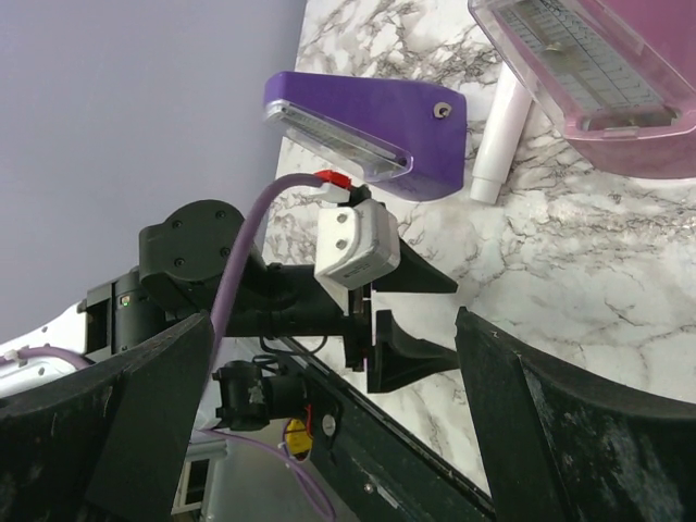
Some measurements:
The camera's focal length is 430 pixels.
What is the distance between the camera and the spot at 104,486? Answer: 0.083 m
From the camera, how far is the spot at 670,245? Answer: 0.287 m
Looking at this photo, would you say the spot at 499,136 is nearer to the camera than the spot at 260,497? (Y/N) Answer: Y
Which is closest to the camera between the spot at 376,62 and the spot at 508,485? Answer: The spot at 508,485
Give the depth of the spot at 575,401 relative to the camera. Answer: 0.071 m
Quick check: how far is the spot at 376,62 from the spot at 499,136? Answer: 0.279 m
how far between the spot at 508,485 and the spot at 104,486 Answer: 0.088 m
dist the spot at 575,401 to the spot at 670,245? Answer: 0.283 m
